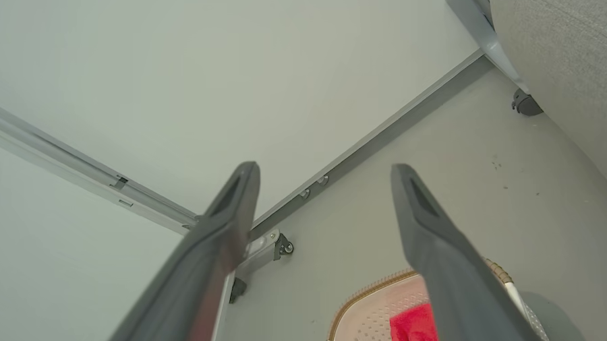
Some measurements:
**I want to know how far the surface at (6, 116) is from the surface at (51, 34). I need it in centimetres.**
That's roughly 29.0 centimetres.

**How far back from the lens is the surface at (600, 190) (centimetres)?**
47.0 centimetres.

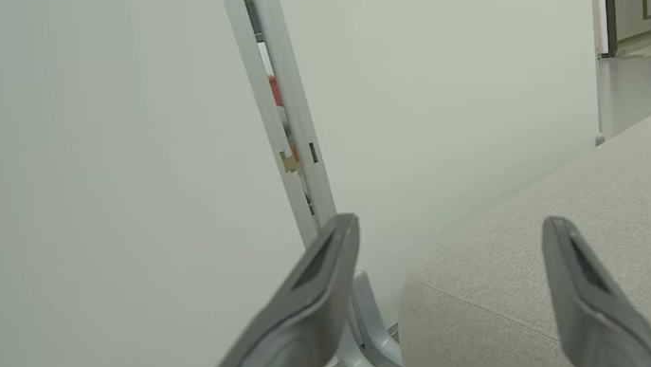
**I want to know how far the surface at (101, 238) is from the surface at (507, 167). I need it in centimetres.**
That's roughly 85.1 centimetres.

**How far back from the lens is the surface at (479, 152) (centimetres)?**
104.0 centimetres.

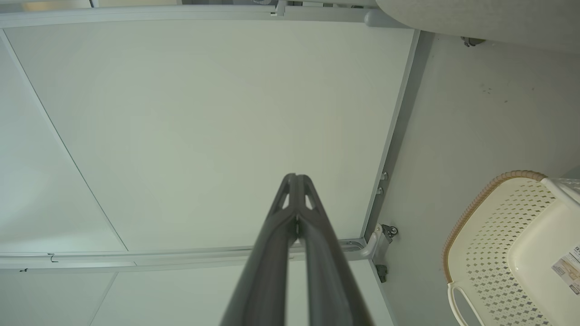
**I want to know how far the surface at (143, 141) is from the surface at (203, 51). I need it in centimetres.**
That's roughly 38.9 centimetres.

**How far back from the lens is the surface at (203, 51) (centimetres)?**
64.9 centimetres.

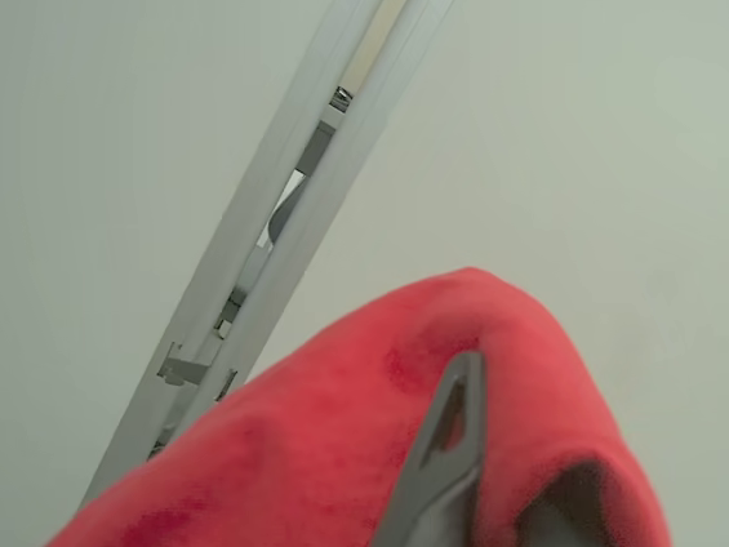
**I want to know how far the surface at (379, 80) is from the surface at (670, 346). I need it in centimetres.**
That's roughly 42.3 centimetres.

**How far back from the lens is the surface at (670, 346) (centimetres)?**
66.8 centimetres.

